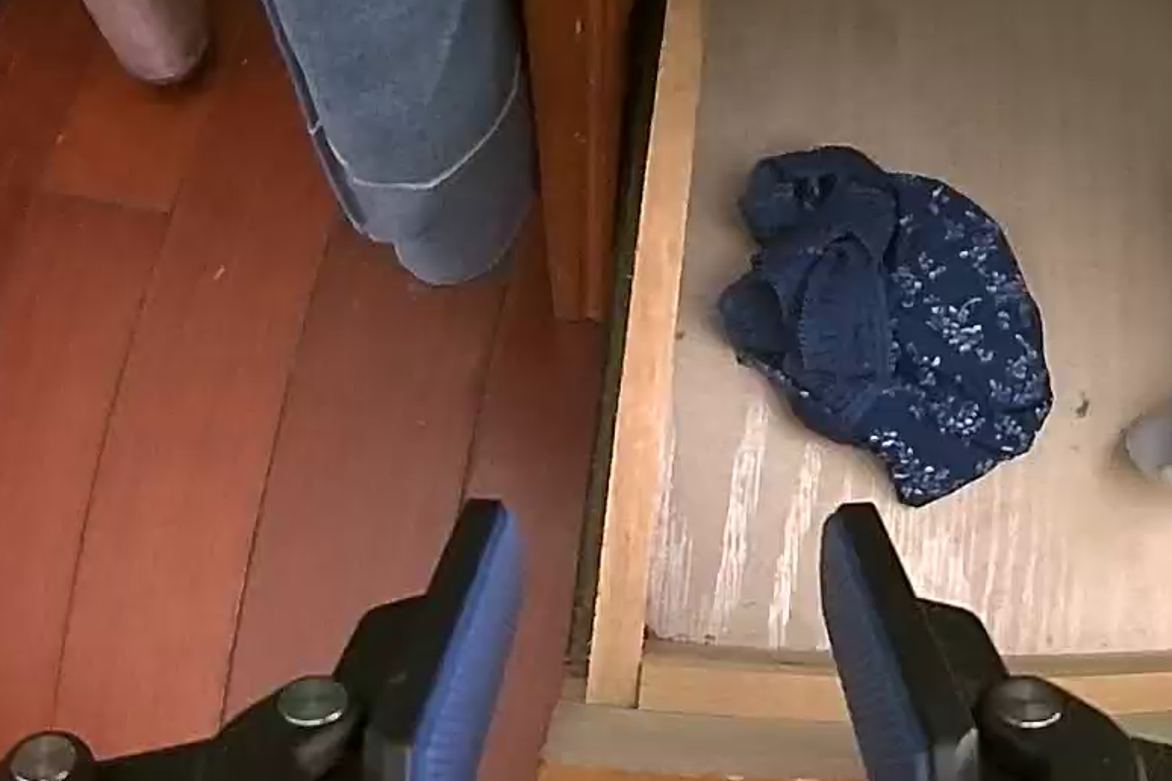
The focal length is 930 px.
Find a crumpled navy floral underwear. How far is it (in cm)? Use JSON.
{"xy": [897, 321], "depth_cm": 24.3}
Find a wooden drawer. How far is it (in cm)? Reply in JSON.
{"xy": [657, 291], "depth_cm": 20.1}
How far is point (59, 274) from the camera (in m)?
0.515
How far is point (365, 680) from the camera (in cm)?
8.3
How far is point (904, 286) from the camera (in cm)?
24.7
